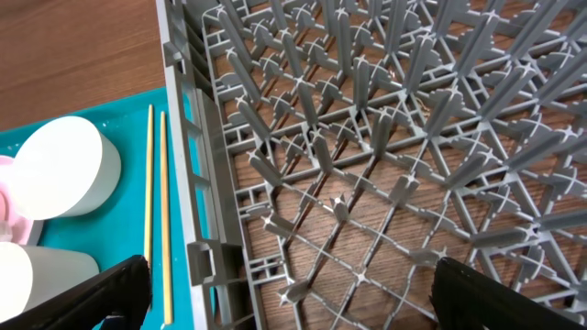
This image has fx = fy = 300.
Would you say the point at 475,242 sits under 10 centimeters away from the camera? no
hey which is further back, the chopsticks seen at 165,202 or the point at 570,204 the chopsticks seen at 165,202
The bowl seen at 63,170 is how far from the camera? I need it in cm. approximately 32.7 centimeters
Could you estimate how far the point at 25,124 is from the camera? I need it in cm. approximately 42.7 centimeters
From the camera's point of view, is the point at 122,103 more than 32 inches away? no
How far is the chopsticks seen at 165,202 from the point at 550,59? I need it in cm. approximately 42.0 centimeters
